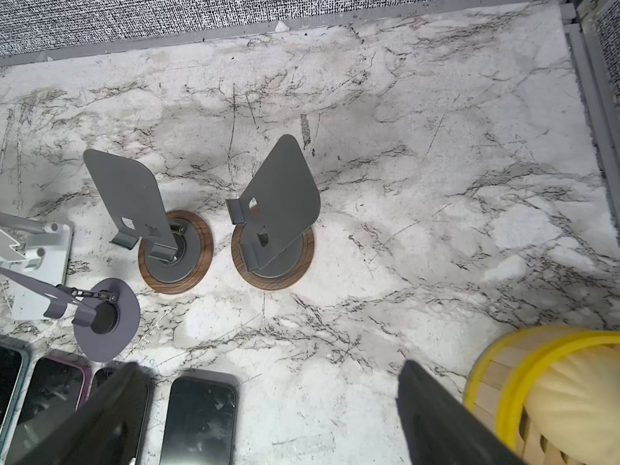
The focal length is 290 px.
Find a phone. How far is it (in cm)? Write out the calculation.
Pixel: (197, 446)
Edge pixels: (164, 430), (232, 439)
Apparent size = sqrt((232 - 164)^2 + (439 - 430)^2) = 69 px
Actual size ≈ 7.1 cm
Depth = focal length * actual size / apparent size = 290 * 7.1 / 69 = 29.8 cm
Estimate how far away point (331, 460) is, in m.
0.27
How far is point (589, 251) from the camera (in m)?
0.28
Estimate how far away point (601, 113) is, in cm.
30.7
